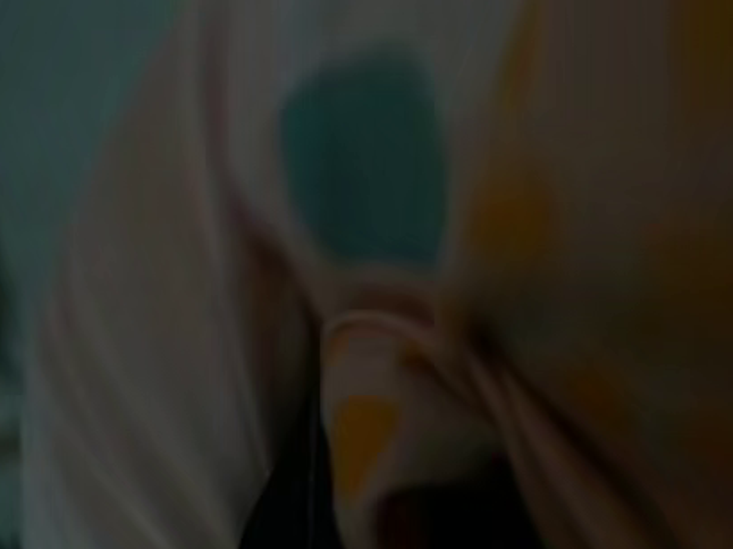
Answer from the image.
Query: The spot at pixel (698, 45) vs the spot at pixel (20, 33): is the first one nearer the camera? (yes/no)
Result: yes
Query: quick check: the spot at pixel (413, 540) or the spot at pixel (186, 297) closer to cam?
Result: the spot at pixel (413, 540)
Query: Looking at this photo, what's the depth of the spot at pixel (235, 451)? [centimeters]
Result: 9.5 cm
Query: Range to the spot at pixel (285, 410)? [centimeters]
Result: 9.0 cm
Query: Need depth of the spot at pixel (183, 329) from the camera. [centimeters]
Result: 10.3 cm
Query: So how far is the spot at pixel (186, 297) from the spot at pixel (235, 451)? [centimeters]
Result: 2.3 cm
